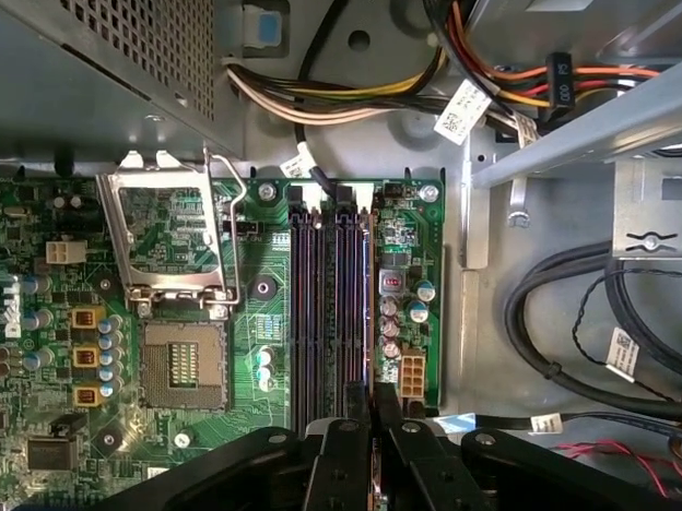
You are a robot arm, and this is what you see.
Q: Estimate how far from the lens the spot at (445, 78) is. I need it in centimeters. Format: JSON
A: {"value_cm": 19.3}
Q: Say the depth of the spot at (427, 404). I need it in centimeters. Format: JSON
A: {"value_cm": 19.5}
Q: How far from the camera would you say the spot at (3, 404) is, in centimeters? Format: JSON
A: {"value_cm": 20.6}
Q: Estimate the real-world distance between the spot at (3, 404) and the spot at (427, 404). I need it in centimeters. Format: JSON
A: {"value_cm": 20.4}
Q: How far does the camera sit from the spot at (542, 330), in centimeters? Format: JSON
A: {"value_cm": 20.8}
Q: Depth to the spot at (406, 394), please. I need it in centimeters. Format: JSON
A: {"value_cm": 18.5}
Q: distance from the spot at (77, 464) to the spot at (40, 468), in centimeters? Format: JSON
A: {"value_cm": 1.7}
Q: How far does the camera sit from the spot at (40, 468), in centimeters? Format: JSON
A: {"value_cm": 20.5}
